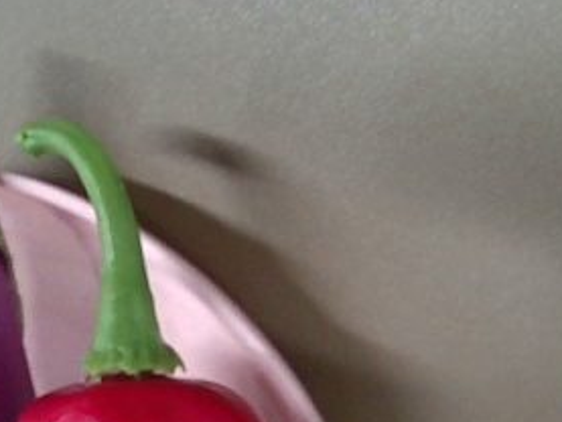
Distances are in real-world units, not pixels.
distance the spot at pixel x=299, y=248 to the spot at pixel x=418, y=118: 35 mm
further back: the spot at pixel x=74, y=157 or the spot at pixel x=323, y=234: The spot at pixel x=323, y=234
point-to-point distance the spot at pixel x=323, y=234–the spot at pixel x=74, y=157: 53 mm
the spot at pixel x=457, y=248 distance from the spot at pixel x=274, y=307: 41 mm
